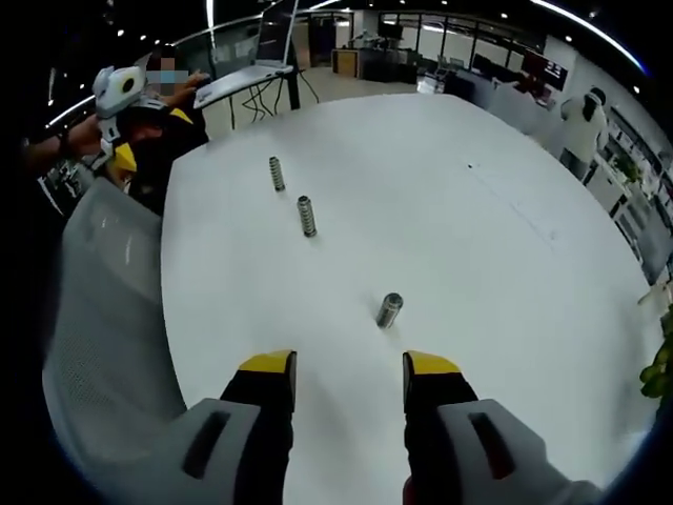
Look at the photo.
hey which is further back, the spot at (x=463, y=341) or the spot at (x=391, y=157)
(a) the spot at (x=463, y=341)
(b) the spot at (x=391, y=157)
(b)
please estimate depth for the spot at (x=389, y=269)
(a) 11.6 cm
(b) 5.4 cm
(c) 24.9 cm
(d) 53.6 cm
(c)
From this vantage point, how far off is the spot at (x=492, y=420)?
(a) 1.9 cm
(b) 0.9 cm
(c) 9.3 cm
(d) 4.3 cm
(d)
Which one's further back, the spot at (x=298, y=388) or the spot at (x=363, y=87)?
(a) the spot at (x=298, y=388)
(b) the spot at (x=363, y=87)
(b)
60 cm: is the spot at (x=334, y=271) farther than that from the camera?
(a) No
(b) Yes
(a)
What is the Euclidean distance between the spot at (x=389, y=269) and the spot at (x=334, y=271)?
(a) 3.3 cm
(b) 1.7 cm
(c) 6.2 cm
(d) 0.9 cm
(c)
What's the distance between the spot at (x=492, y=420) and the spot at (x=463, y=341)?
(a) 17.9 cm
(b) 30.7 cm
(a)
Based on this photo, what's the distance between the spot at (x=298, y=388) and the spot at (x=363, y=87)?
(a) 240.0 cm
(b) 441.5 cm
(b)
